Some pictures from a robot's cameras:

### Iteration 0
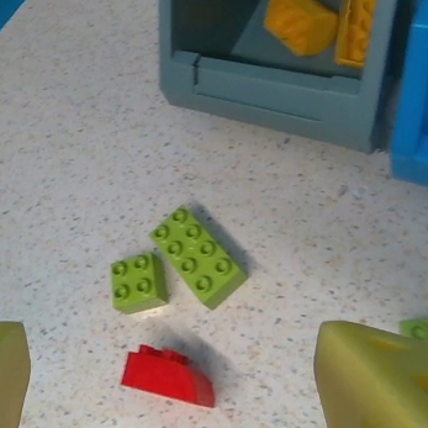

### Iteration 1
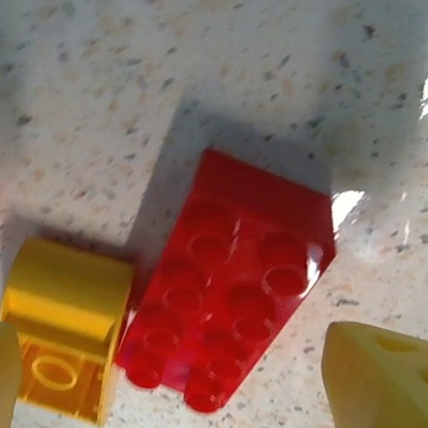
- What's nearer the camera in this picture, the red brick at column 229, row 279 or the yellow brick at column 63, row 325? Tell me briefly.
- The red brick.
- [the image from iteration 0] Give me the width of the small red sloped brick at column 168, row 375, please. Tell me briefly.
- Around 26 mm, I'd say.
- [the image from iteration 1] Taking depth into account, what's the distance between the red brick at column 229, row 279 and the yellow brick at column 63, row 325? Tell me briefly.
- About 48 mm, straight-line.
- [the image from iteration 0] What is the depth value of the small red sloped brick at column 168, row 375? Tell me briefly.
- It's roughly 267 mm from the lens.
